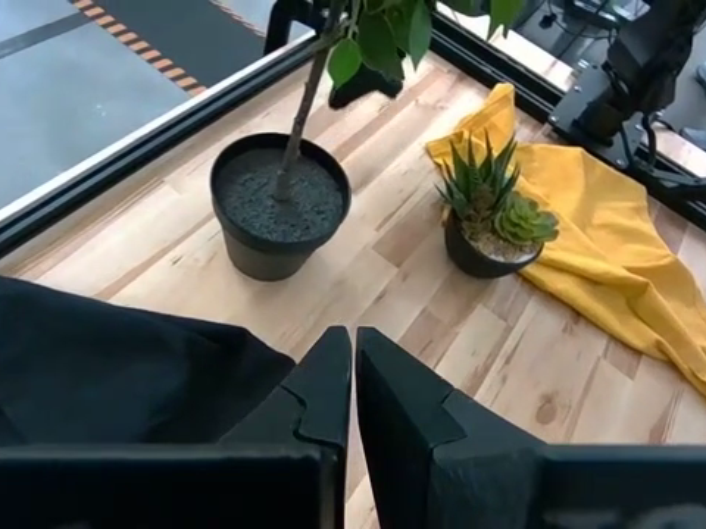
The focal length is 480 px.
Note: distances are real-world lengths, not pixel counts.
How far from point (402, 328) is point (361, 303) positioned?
4.8cm

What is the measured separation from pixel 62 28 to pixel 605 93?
6.240 feet

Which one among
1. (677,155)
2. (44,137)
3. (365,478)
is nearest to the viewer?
(365,478)

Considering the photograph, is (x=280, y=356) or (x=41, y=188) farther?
(x=41, y=188)

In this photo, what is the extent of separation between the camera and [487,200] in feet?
1.549

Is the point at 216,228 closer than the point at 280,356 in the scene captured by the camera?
No

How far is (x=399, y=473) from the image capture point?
0.239 ft

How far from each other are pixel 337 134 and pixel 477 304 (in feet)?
0.876

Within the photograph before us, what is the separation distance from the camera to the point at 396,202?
22.26 inches

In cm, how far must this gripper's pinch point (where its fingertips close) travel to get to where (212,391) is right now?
29.0

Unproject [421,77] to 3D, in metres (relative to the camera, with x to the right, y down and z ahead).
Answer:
(0.100, -0.277, 0.713)

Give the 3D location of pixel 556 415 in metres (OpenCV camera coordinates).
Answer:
(0.198, 0.147, 0.479)

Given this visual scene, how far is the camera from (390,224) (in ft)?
1.789

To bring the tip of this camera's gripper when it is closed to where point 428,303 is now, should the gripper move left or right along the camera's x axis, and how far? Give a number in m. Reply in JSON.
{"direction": "right", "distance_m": 0.076}

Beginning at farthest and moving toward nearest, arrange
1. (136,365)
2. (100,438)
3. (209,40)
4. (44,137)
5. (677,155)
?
(209,40), (44,137), (677,155), (136,365), (100,438)

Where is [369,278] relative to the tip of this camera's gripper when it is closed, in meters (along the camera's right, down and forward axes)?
(0.015, -0.005, 0.390)

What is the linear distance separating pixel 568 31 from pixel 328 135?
232.6cm

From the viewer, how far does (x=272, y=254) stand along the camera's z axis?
1.304ft

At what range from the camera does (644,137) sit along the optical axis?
2.393ft

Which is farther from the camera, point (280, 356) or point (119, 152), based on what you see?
point (119, 152)

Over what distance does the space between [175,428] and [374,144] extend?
0.414 metres

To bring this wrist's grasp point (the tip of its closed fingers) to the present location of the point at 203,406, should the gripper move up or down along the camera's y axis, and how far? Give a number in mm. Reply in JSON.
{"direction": "down", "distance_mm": 88}

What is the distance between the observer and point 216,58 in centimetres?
185.9

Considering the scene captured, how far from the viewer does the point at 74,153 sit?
56.86 inches

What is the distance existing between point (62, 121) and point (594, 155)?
61.31 inches

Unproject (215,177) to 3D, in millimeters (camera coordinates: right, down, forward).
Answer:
(-119, -75, 403)

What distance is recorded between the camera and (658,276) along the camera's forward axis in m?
0.598
